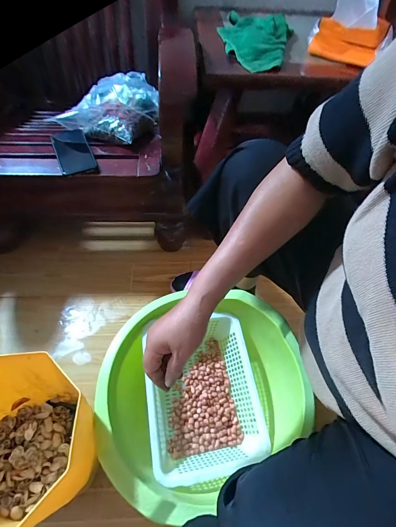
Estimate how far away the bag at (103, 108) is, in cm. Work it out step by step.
Opposite edges: (47, 120), (158, 119)
True span ≈ 32.4 cm
Span in pixels = √((158 - 47)² + (120 - 119)²) = 111 px
Focal length ≈ 280 px
Depth = focal length · true span / span in pixels = 280 · 32.4 / 111 = 81.7 cm
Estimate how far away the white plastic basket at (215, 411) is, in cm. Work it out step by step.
Opposite edges: (213, 313), (252, 463)
True span ≈ 32.5 cm
Span in pixels = √((252 - 213)² + (463 - 313)²) = 155 px
Depth = focal length · true span / span in pixels = 280 · 32.5 / 155 = 58.7 cm
